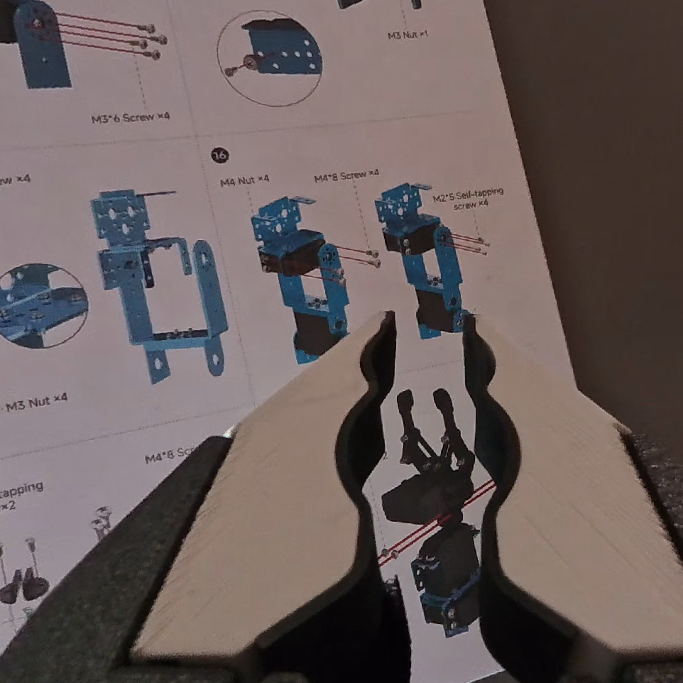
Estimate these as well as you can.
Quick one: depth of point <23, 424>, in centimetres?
Its depth is about 17.4 cm.
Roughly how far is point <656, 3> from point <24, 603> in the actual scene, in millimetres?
It comes to 293 mm.
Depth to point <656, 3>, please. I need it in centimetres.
That's 21.2 cm.
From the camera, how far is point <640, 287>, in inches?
Estimated at 7.6 in.
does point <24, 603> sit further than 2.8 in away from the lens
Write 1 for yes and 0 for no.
1
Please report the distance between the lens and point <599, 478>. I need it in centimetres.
Estimated at 7.9 cm.
